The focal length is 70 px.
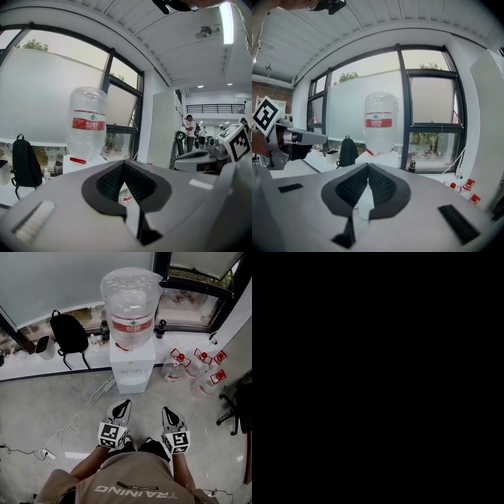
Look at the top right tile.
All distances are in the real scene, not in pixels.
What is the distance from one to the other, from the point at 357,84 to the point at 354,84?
0.081 metres

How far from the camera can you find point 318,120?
1.591m

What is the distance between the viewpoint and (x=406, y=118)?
991 mm

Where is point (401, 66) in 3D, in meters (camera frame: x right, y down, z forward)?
(0.395, -0.933, 0.976)

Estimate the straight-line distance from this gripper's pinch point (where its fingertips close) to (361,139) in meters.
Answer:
1.207

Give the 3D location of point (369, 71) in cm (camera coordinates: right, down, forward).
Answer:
(-14.0, -103.6, 121.4)

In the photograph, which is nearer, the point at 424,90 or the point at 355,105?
the point at 424,90

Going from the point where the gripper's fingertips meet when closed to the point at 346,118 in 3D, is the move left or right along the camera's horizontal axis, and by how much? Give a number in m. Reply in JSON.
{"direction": "left", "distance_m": 0.571}

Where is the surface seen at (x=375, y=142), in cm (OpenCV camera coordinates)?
(-1.4, 11.4, 49.3)

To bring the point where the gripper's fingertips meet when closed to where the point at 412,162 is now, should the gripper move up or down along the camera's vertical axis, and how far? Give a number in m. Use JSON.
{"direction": "down", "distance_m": 0.420}

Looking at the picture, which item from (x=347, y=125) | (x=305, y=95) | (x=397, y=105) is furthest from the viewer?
(x=305, y=95)

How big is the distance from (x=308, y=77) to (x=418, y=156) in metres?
3.461

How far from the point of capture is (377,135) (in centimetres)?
48.2

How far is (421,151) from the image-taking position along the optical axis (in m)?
1.044

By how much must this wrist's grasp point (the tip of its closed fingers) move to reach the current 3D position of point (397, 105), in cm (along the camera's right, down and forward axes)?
(16.3, -20.8, 44.6)

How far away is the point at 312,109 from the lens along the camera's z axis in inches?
67.03

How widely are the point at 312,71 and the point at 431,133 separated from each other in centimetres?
312.4

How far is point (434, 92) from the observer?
958mm

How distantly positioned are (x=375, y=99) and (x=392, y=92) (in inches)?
29.33

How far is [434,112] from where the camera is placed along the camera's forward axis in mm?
973

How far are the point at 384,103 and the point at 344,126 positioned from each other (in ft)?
3.704

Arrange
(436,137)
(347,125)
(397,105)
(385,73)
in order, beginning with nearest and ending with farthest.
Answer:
(397,105), (436,137), (385,73), (347,125)

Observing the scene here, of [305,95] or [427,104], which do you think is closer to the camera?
[427,104]

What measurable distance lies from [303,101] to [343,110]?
5.240 ft

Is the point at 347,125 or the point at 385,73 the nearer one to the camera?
the point at 385,73

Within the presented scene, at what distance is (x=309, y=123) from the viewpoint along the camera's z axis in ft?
5.469

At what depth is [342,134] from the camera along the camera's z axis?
4.485ft
